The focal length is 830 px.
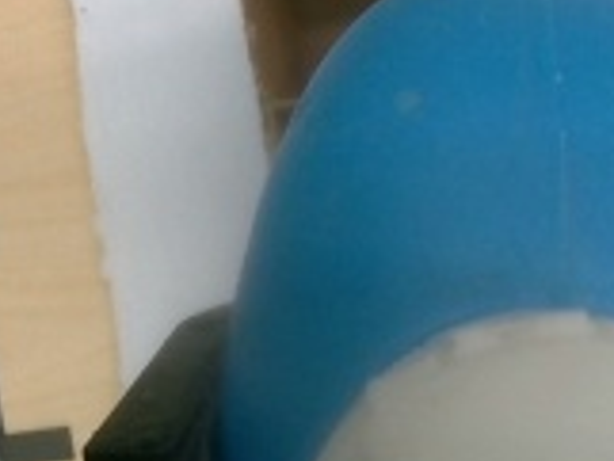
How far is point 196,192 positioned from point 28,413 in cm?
17.1

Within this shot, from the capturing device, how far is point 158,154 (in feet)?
1.623

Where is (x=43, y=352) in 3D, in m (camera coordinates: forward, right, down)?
(0.515, -0.156, 0.074)

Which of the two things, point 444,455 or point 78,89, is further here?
point 78,89

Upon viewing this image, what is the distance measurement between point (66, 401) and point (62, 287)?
0.226ft

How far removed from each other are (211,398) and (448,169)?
3.4 cm

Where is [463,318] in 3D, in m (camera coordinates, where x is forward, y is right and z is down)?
(0.067, 0.013, 0.007)

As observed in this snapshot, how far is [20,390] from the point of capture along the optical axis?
0.517 m

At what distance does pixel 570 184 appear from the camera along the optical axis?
0.230ft

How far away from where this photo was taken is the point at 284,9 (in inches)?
16.41

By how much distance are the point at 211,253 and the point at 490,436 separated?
1.432 ft

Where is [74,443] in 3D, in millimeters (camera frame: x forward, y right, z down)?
(509, -139, 130)

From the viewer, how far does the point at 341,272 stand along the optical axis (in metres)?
0.074

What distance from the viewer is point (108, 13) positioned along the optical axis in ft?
1.651

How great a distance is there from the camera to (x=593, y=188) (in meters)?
0.070

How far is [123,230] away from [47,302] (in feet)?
0.222

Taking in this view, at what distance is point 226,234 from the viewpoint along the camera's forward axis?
486 mm

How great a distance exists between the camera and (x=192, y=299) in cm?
48.8
